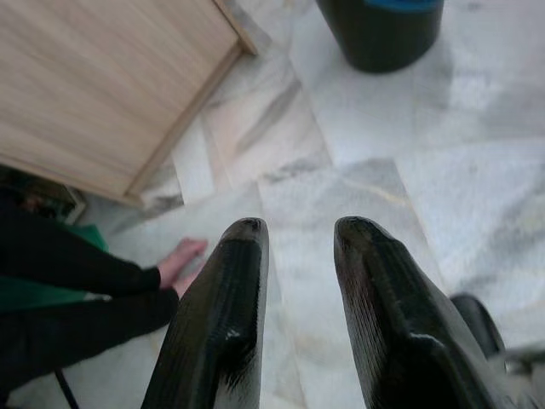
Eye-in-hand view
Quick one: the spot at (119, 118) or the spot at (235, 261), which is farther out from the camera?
The spot at (119, 118)
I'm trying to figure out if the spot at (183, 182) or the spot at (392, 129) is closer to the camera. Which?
The spot at (392, 129)
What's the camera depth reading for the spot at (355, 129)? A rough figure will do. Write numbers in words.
Thirty-three inches
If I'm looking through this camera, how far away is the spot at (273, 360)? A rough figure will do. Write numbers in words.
Thirty inches
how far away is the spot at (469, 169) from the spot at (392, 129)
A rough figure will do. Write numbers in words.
Seven inches
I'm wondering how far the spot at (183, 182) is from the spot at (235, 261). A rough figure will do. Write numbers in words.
Thirty-eight inches
